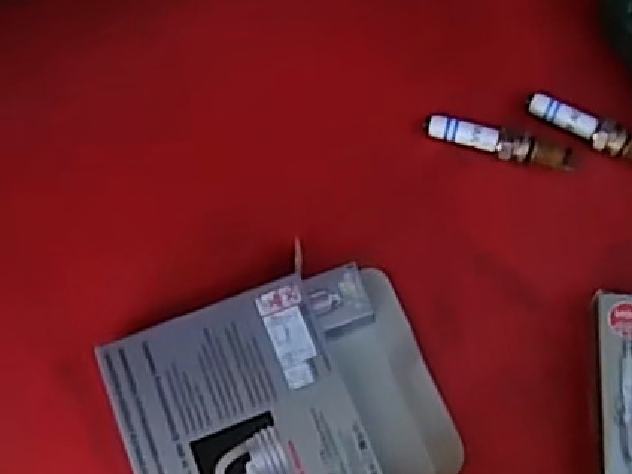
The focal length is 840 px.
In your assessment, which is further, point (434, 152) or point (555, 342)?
point (434, 152)

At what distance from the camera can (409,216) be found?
388 mm

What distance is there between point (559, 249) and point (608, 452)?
0.10 metres

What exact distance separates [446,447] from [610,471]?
0.07m

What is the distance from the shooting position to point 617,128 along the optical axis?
389 mm

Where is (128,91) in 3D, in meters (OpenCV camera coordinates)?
(-0.084, -0.065, 0.396)

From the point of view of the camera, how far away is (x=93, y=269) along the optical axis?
1.222 feet

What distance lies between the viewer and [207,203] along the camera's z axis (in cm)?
38.7

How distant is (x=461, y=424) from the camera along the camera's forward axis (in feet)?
1.14

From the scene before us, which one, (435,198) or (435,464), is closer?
(435,464)

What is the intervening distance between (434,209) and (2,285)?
0.623ft

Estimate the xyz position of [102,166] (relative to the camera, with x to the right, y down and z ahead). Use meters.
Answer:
(-0.094, -0.031, 0.386)

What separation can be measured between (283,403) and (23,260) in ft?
0.42

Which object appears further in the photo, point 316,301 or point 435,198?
point 435,198

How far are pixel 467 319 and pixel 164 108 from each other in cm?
16.7

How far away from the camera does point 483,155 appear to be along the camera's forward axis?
398 mm

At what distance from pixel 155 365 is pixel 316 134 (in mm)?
131

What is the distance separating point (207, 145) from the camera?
0.39 meters

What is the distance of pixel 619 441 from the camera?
32.2 centimetres

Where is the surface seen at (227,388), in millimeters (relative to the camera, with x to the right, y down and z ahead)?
(-35, 61, 340)

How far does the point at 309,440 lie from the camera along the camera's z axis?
0.33 m
